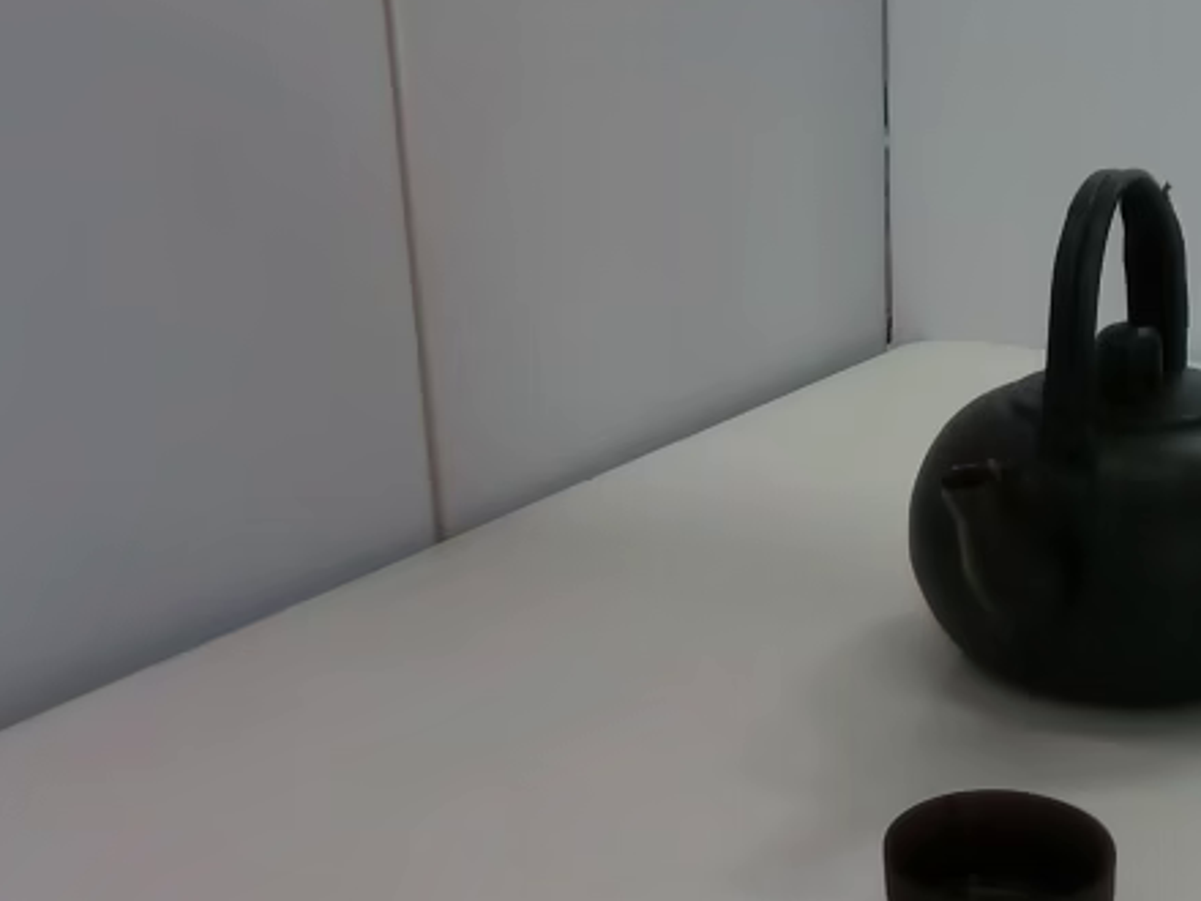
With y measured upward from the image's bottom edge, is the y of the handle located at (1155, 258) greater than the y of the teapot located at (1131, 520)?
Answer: yes
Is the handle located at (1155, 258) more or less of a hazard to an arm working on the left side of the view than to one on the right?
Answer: less
